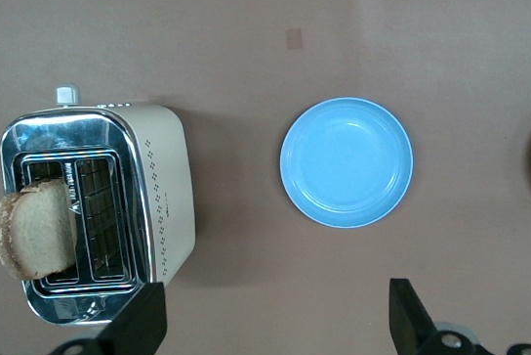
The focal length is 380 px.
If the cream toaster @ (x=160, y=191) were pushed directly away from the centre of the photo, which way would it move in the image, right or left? left
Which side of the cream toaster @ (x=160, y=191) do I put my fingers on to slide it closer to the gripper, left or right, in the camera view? left
